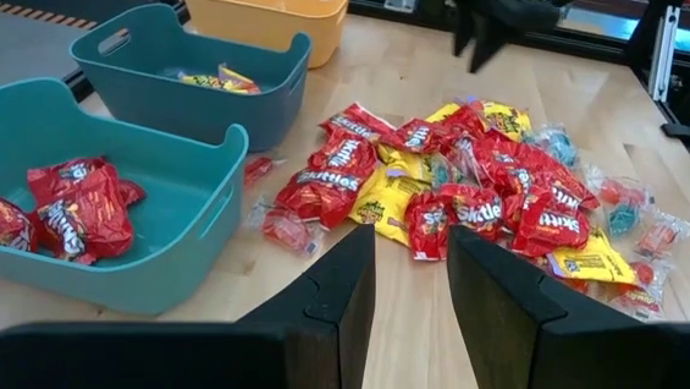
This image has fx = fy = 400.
### If the arm picks up objects in order from the right of the image to the left, which does it grab first, the yellow packet @ (x=382, y=201) or the red candy packet @ (x=10, y=228)?
The yellow packet

### The blue bin @ (x=187, y=170) would end up on which side, left or right, if the picture were turned through 180°?
Right

### To line the yellow packet @ (x=382, y=201) up vertically with the red candy packet @ (x=10, y=228) in the picture, must the yellow packet @ (x=382, y=201) slide to the left?
Yes

### Which side of the image has the blue bin @ (x=187, y=170) in it, left or right?
Left

